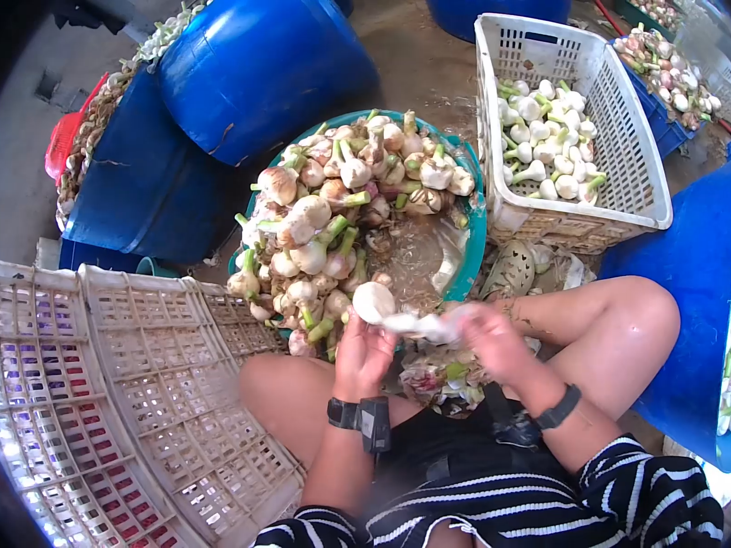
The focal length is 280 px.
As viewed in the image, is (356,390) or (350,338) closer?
(356,390)

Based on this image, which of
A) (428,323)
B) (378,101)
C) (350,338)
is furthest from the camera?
(378,101)

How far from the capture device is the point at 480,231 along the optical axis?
0.489 m

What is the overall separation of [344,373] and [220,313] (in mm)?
414

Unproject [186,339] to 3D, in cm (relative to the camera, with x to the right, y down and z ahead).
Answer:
(-33.8, 12.0, 43.9)

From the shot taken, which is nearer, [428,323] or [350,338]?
[428,323]

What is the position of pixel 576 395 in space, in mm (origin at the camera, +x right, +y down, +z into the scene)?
(240, 141, 232)

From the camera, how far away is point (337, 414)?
0.317m

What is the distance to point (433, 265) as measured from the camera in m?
0.546

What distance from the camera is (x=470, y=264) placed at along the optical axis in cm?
49.7

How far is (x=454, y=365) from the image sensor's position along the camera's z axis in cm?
54.8

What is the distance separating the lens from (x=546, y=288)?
1.918ft

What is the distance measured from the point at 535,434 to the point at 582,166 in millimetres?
635

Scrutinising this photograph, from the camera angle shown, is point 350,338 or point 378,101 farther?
point 378,101

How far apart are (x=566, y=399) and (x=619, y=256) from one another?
18.33 inches

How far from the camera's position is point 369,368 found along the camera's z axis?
34.7cm

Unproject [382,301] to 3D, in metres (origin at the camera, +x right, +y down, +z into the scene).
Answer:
(0.022, 0.037, 0.366)

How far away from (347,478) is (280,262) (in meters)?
0.357

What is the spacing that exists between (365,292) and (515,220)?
30.8 cm

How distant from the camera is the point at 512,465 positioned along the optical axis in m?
0.241

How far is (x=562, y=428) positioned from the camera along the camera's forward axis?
226 mm

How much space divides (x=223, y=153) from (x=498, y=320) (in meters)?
0.719

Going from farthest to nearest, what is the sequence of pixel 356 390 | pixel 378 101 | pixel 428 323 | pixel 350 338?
pixel 378 101 → pixel 350 338 → pixel 356 390 → pixel 428 323
